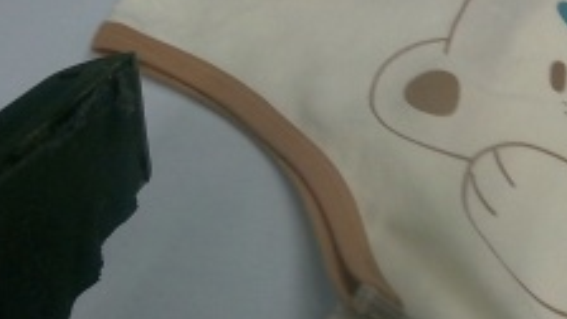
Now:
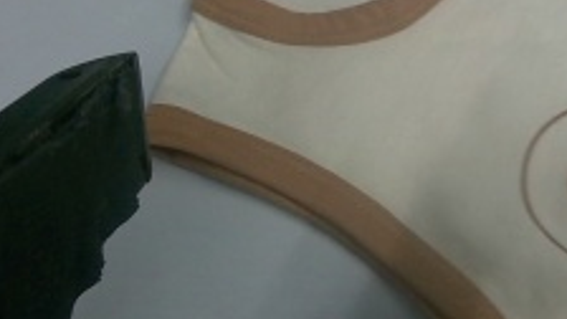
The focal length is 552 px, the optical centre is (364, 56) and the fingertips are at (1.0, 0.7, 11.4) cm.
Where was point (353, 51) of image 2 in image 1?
out of view
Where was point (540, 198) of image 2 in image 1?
[381, 97]
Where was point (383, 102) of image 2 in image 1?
[277, 31]
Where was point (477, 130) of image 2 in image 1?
[345, 53]
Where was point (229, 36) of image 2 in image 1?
out of view
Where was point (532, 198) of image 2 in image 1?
[376, 97]
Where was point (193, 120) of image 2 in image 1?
[135, 35]
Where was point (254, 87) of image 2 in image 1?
[182, 16]
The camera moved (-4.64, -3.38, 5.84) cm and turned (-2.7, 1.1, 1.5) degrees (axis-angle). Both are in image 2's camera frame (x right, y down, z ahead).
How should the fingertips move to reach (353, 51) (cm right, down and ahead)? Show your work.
Match in image 1: out of view, so can't triangulate
Depth ≈ 17.4 cm
Right of the camera = (x − centre x) × depth ÷ focal length = (353 − 364) × 17.4 ÷ 552 = -0.3 cm
Down from the camera = (y − centre y) × depth ÷ focal length = (51 − 56) × 17.4 ÷ 552 = -0.2 cm
Offset = (right, down, depth) − fingertips = (-0.3, -0.2, 17.4) − (1.0, 0.7, 11.4) = (-1.3, -0.9, 6.0) cm
If I closed now, would that point be between the fingertips? no
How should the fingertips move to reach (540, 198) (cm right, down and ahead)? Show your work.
Match in image 1: (381, 97)
Lens distortion: small
With the camera's turn undone = (381, 97) rotated by (2.7, -1.1, -1.5) degrees = (371, 71)
Parallax in x = 371 − 540 = -169 px
Pixels from centre = 371 − 364 = 7 px
Depth = (focal length × move right − pixels from centre × move ahead) ÷ parallax = (552 × (-4.64) − 7 × 5.84) ÷ (-169) = (-2561.28 − 40.88) ÷ (-169) = -2602.16 ÷ (-169) = 15.4 cm
Right of the camera = (x − centre x) × depth ÷ focal length = (540 − 364) × 15.4 ÷ 552 = 4.9 cm
Down from the camera = (y − centre y) × depth ÷ focal length = (198 − 56) × 15.4 ÷ 552 = 4.0 cm
Offset = (right, down, depth) − fingertips = (4.9, 4.0, 15.4) − (1.0, 0.7, 11.4) = (3.9, 3.3, 4.0) cm
If I closed now, would that point be between the fingertips? no
